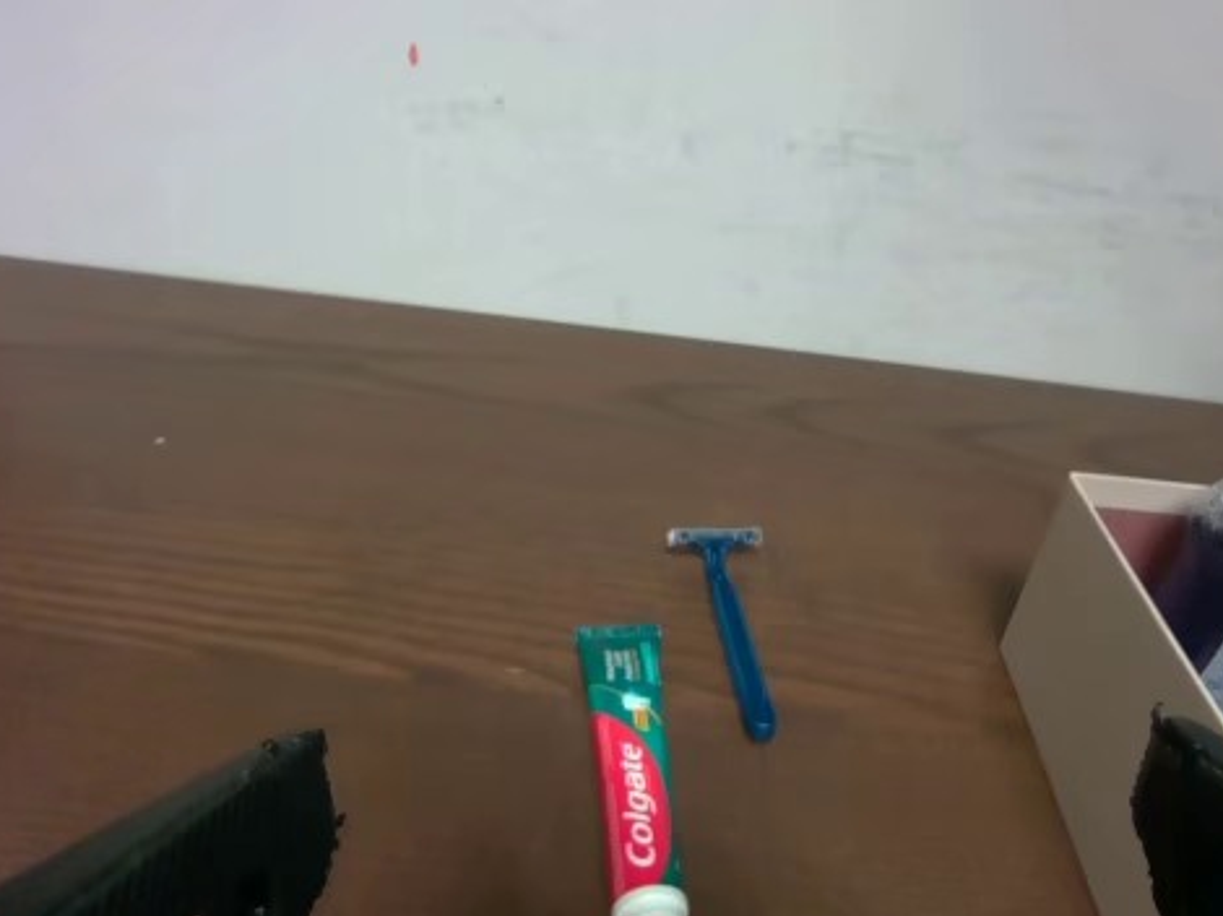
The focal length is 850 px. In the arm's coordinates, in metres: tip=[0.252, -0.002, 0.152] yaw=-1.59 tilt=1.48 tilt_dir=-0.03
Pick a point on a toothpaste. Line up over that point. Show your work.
Toothpaste: at (636, 779)
Where the gripper would land: below the image
Gap right in the image ≈ -0.005 m
Gap up in the image ≈ 0.114 m
Image right, in the arm's axes = (cos(yaw), sin(yaw)) = (cos(-1.59), sin(-1.59)) = (-0.019, -1.000)
Image up, in the arm's axes = (-sin(yaw), cos(yaw)) = (1.000, -0.019)
Move = gap right × image right + gap up × image up = -0.005 × (-0.019, -1.000) + 0.114 × (1.000, -0.019) = (0.114, 0.003) m
New position = tip + move = (0.252, -0.002) + (0.114, 0.003) = (0.366, 0.001) m
Length of the move = √(0.114² + 0.003²) = 0.114 m
Lined up to begin with (within 0.02 m)? 0.114 ≥ 0.02, so no
